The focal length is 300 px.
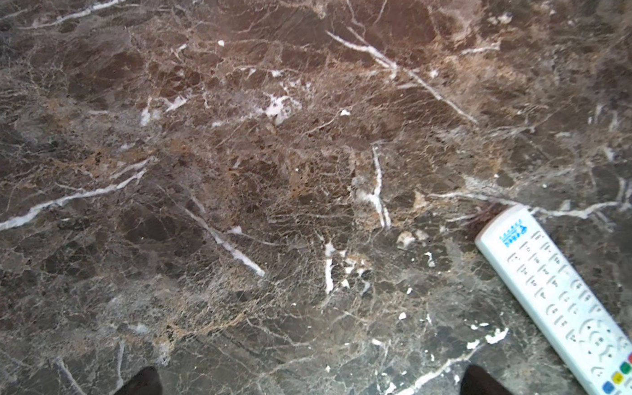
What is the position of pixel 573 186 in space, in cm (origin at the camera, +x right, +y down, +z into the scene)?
(24.2, -0.9, 29.3)

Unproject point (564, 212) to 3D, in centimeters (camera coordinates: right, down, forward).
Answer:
(22.7, 1.3, 28.6)

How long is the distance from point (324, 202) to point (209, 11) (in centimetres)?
21.5

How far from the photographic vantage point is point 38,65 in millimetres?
274

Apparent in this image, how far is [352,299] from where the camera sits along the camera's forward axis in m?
0.247

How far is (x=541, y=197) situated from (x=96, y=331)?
39.2 cm

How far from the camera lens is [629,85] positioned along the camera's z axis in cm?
33.0

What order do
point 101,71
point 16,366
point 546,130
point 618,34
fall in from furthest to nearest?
point 618,34, point 546,130, point 101,71, point 16,366

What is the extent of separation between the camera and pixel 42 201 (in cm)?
24.3

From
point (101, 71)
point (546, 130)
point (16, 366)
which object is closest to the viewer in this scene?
point (16, 366)

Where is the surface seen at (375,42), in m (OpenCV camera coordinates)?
(0.059, -0.146, 0.314)

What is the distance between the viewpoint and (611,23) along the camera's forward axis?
0.350 meters

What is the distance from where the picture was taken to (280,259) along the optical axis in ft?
0.819

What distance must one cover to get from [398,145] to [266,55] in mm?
151

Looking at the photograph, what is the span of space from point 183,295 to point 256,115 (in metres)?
0.158

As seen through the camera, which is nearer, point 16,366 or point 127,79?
point 16,366

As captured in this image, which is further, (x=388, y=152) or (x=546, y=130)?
(x=546, y=130)

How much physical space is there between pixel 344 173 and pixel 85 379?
0.249 meters

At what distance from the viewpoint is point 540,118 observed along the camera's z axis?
1.016 feet

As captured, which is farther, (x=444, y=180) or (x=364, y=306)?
(x=444, y=180)

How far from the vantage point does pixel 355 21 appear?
1.046 ft

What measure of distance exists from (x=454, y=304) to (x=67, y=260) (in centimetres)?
31.5

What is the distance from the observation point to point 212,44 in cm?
29.6
